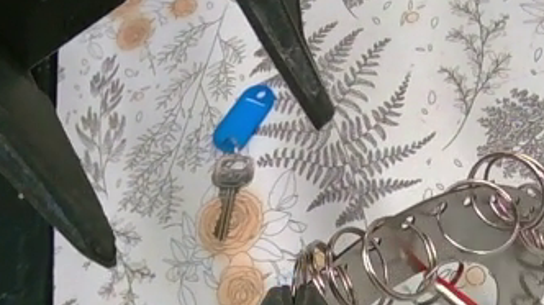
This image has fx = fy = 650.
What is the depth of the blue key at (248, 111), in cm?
40.2
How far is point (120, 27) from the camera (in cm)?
45.2
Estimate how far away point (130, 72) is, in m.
0.428
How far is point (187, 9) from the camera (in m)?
0.437
